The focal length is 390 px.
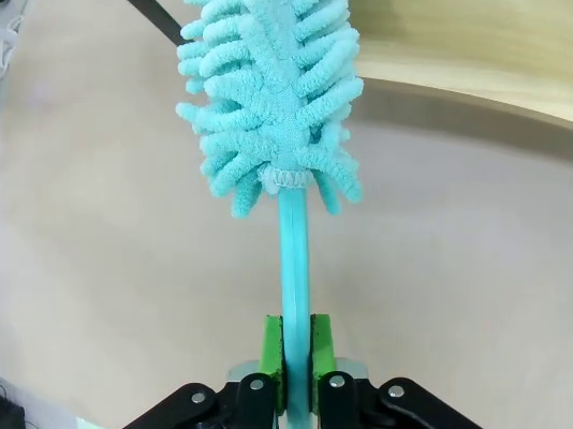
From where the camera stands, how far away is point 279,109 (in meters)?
0.112

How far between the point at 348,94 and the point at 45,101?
1.556 feet

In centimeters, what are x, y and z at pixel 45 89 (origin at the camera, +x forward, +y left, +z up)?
(42.6, 31.8, 16.9)

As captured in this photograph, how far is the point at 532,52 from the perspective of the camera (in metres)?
0.189

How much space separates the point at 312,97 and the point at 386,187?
263 mm

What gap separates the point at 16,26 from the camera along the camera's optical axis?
1.507 m

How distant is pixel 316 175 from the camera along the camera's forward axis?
0.399ft

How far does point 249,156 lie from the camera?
115 millimetres

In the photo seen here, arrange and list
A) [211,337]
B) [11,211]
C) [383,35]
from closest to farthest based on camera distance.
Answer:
[383,35] → [211,337] → [11,211]

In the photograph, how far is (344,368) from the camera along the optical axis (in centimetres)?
11.3

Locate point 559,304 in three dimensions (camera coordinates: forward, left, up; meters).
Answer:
(0.331, -0.291, -0.092)

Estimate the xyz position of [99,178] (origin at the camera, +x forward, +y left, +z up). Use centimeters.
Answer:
(41.2, 21.7, 4.3)

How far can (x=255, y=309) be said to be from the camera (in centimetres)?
38.3

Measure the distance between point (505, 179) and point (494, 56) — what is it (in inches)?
7.34

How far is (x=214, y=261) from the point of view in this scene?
0.390 meters

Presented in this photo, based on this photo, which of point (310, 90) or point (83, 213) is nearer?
point (310, 90)

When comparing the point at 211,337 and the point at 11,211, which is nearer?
the point at 211,337

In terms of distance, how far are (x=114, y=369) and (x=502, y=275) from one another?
0.451 metres

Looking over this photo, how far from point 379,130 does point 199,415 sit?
0.323m

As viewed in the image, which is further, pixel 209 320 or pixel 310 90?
pixel 209 320

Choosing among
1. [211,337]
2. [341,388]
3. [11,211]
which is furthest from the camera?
[11,211]

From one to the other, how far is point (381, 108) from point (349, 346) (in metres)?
0.238

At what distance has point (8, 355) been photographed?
1.466 feet
